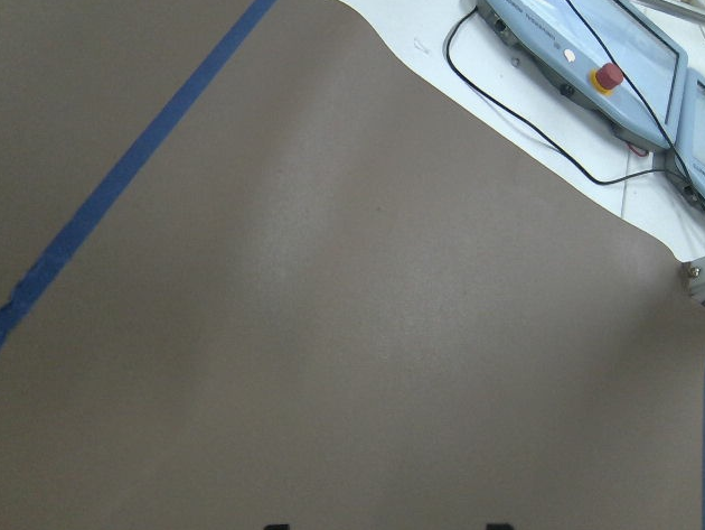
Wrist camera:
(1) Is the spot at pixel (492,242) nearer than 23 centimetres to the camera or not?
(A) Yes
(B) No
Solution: B
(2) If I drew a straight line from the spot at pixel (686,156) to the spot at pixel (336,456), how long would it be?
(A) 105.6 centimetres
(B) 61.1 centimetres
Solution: B
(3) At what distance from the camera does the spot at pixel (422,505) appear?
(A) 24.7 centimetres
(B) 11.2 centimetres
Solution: A
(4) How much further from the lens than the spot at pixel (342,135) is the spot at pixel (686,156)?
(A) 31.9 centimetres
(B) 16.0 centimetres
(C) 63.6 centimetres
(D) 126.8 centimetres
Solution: A
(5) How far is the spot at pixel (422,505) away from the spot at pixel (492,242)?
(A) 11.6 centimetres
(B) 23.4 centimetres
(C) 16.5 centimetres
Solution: C
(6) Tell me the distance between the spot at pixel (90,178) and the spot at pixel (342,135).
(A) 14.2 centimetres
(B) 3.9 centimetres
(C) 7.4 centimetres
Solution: A
